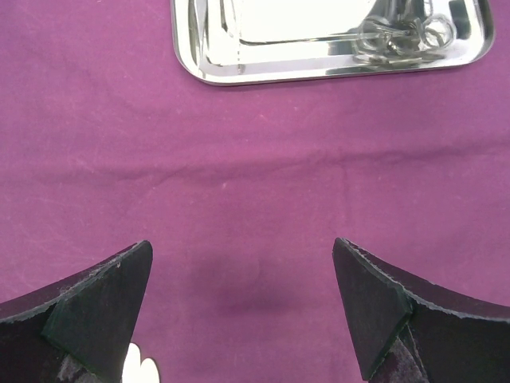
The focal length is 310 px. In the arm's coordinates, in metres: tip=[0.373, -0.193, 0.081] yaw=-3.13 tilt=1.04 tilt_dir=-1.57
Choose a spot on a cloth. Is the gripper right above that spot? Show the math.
Cloth: pixel (241, 181)
Spot straight below the gripper: (244, 248)
Offset right in the image ≈ -0.002 m
Offset up in the image ≈ 0.046 m
Image right, in the arm's axes = (cos(yaw), sin(yaw)) = (cos(-3.13), sin(-3.13)) = (-1.000, -0.012)
Image up, in the arm's axes = (-sin(yaw), cos(yaw)) = (0.012, -1.000)
Move = offset right · image right + offset up · image up = -0.002 · (-1.000, -0.012) + 0.046 · (0.012, -1.000) = (0.003, -0.046) m
Goal = tip + move = (0.373, -0.193) + (0.003, -0.046) = (0.376, -0.239) m
Distance to move = √(0.003² + (-0.046)²) = 0.046 m
Lined up (within 0.02 m)? 0.046 ≥ 0.02, so no
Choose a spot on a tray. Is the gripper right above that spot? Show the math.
Tray: pixel (229, 41)
Spot straight below the gripper: (244, 248)
Offset right in the image ≈ -0.013 m
Offset up in the image ≈ 0.153 m
Image right, in the arm's axes = (cos(yaw), sin(yaw)) = (cos(-3.13), sin(-3.13)) = (-1.000, -0.012)
Image up, in the arm's axes = (-sin(yaw), cos(yaw)) = (0.012, -1.000)
Move = offset right · image right + offset up · image up = -0.013 · (-1.000, -0.012) + 0.153 · (0.012, -1.000) = (0.015, -0.153) m
Goal = tip + move = (0.373, -0.193) + (0.015, -0.153) = (0.388, -0.346) m
Distance to move = √(0.015² + (-0.153)²) = 0.154 m
Lined up (within 0.02 m)? 0.154 ≥ 0.02, so no
